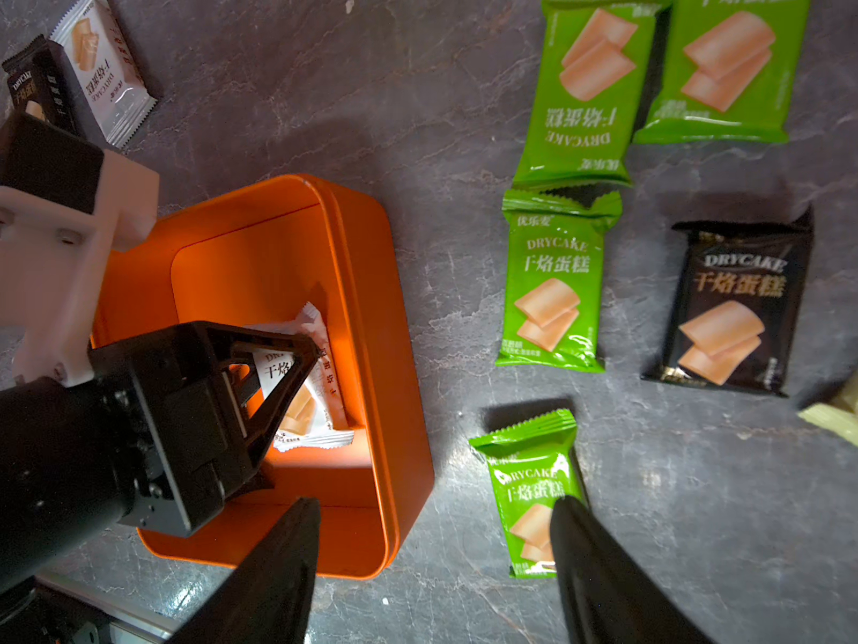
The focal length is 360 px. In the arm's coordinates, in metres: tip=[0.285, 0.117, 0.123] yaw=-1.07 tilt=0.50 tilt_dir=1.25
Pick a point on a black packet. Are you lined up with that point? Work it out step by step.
Black packet: at (746, 262)
Spot straight below the gripper: (504, 392)
Gap right in the picture ~ 0.096 m
Gap up in the picture ~ 0.065 m
Picture right, in the arm's axes = (cos(yaw), sin(yaw)) = (cos(-1.07), sin(-1.07)) = (0.480, -0.877)
Picture up, in the arm's axes = (-sin(yaw), cos(yaw)) = (0.877, 0.480)
Move = gap right * picture right + gap up * picture up = 0.096 * (0.480, -0.877) + 0.065 * (0.877, 0.480) = (0.103, -0.053) m
Target = tip + move = (0.285, 0.117) + (0.103, -0.053) = (0.388, 0.064) m
Length of the move = sqrt(0.103**2 + (-0.053)**2) = 0.116 m
Lined up (within 0.02 m)? 0.116 >= 0.02, so no
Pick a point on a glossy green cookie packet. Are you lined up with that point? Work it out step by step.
Glossy green cookie packet: at (596, 55)
Spot straight below the gripper: (504, 392)
Gap right in the picture ~ 0.039 m
Gap up in the picture ~ 0.148 m
Picture right, in the arm's axes = (cos(yaw), sin(yaw)) = (cos(-1.07), sin(-1.07)) = (0.480, -0.877)
Picture up, in the arm's axes = (-sin(yaw), cos(yaw)) = (0.877, 0.480)
Move = gap right * picture right + gap up * picture up = 0.039 * (0.480, -0.877) + 0.148 * (0.877, 0.480) = (0.149, 0.037) m
Target = tip + move = (0.285, 0.117) + (0.149, 0.037) = (0.434, 0.154) m
Length of the move = sqrt(0.149**2 + 0.037**2) = 0.154 m
Lined up (within 0.02 m)? 0.154 >= 0.02, so no
